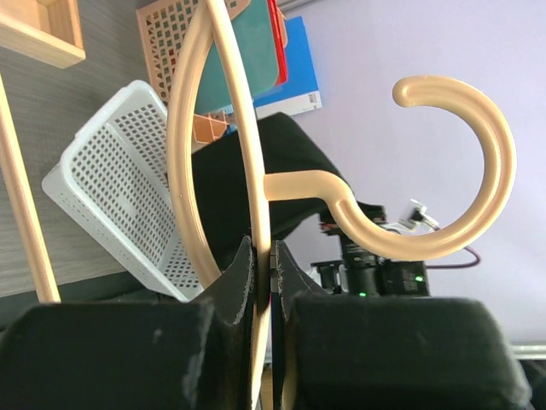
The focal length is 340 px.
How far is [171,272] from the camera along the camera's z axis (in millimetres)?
658

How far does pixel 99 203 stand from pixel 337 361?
60.8cm

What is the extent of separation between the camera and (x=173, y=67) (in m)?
0.729

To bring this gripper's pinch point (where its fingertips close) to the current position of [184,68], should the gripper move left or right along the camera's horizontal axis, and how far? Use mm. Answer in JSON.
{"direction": "left", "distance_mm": 28}

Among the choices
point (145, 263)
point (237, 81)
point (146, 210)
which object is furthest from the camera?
point (146, 210)

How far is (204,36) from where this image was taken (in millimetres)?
115

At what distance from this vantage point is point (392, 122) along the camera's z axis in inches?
35.54

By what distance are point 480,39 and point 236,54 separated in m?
0.966

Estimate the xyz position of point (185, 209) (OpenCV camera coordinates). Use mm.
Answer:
(-34, 1, 129)

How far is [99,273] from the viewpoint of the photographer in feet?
1.777

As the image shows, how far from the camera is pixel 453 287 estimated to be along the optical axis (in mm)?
856

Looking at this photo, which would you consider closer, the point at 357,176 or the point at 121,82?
the point at 121,82

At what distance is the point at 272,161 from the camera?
0.575 meters

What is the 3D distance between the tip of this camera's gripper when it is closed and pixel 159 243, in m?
0.580

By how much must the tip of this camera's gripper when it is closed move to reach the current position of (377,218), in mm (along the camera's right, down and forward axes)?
(155, -2, 340)

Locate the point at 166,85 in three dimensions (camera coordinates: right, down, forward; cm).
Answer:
(-23.7, -26.8, 73.9)

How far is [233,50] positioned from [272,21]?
0.611m

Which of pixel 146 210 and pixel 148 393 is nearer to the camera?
pixel 148 393

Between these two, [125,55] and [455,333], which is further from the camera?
[125,55]

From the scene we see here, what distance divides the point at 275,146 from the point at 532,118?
2.171 feet

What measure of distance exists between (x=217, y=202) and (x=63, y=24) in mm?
367

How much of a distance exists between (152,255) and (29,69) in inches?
14.29

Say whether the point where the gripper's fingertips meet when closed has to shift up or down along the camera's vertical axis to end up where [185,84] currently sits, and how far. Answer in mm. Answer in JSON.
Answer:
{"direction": "up", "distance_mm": 62}

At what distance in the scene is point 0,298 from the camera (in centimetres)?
41.0

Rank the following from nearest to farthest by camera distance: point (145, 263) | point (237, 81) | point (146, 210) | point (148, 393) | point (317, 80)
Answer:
point (148, 393), point (237, 81), point (145, 263), point (146, 210), point (317, 80)

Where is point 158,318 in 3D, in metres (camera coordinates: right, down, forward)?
(-0.011, 0.011, 0.033)

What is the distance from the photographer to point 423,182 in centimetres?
88.0
